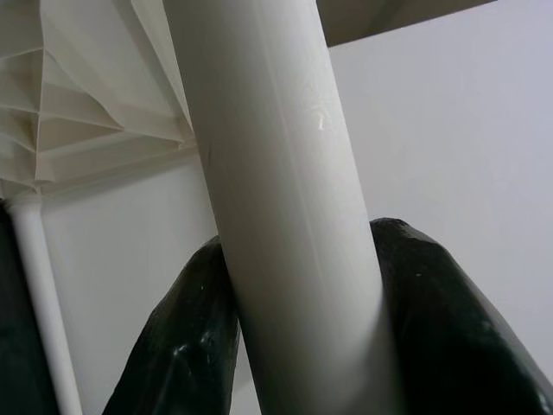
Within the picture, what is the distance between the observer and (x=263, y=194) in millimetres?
64

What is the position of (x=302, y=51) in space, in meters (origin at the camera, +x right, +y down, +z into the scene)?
(0.005, -0.029, 0.066)

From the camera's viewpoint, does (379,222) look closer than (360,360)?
No

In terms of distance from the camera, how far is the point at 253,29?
6.3 centimetres

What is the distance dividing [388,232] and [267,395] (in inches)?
1.71

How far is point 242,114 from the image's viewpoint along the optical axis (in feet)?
0.210

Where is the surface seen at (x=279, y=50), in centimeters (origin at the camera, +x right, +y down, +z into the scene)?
(0.1, -2.8, 6.4)

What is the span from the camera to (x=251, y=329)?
71mm

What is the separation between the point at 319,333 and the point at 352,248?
0.017m

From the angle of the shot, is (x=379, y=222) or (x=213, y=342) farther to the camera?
(x=379, y=222)

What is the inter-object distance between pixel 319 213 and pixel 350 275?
1.3cm

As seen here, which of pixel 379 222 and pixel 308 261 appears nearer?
pixel 308 261

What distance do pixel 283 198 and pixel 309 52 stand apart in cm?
2.9

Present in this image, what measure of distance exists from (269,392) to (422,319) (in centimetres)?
3.4

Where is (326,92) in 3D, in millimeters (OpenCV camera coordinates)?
(10, -22, 69)

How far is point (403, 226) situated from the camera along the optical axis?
0.082 meters

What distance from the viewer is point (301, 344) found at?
0.212 feet

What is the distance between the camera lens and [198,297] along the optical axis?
6.5 centimetres

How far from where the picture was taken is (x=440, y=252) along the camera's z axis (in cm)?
7.0

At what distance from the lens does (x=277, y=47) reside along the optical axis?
0.209 feet
